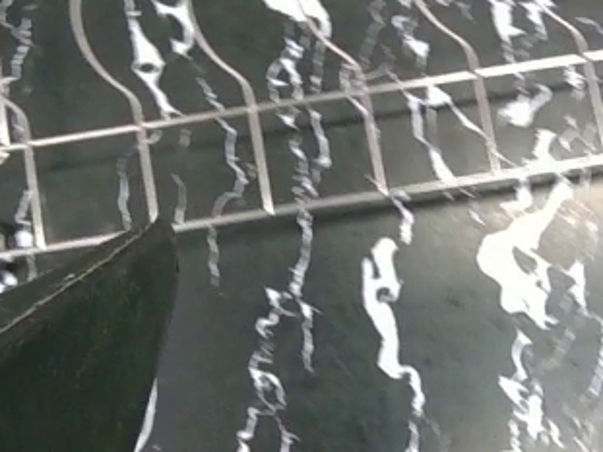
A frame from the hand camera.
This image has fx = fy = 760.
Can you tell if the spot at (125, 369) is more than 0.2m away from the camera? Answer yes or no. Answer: no
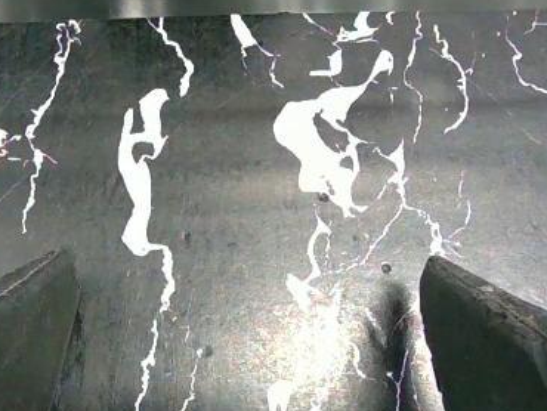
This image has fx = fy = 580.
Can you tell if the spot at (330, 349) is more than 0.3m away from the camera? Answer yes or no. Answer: no
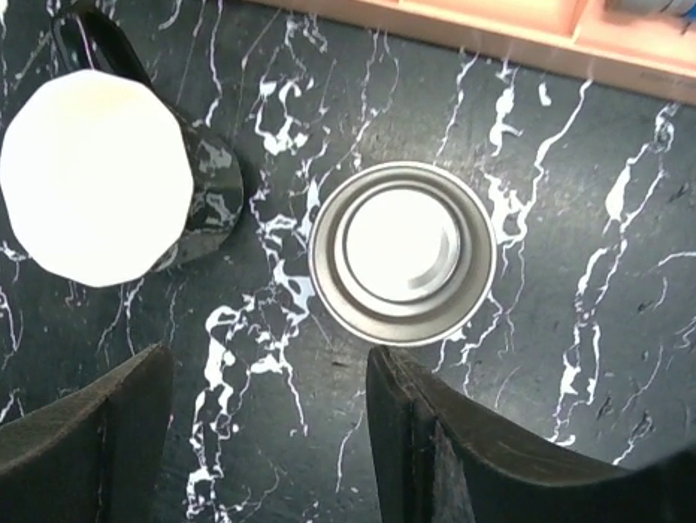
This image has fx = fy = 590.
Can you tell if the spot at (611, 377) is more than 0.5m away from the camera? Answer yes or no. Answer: no
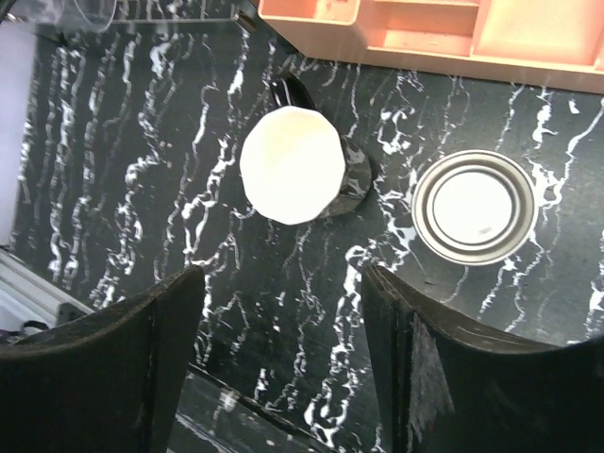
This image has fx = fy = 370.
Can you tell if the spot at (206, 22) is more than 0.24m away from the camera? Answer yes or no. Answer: yes
